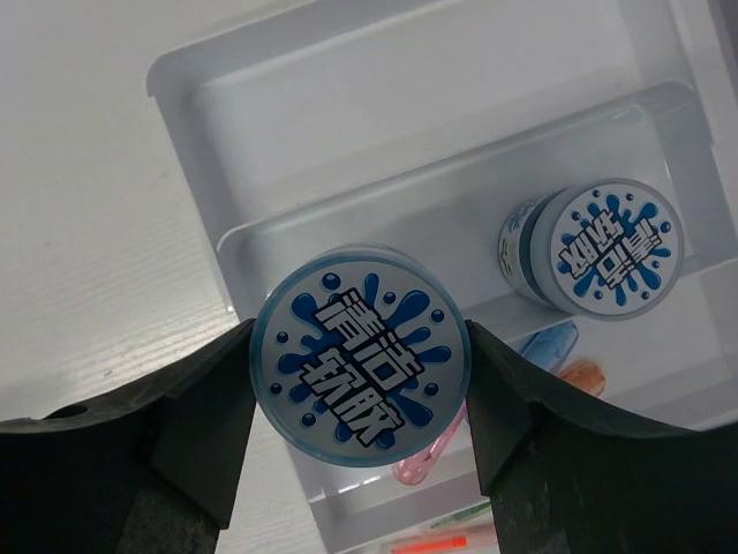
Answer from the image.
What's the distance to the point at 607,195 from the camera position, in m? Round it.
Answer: It's roughly 0.20 metres from the lens.
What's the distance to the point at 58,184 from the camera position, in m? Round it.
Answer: It's roughly 0.26 metres from the lens.
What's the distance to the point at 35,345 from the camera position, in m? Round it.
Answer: It's roughly 0.26 metres from the lens.
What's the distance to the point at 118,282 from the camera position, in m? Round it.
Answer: It's roughly 0.26 metres from the lens.
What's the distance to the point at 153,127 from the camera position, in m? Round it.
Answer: It's roughly 0.26 metres from the lens.
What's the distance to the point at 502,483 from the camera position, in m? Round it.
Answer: It's roughly 0.10 metres from the lens.
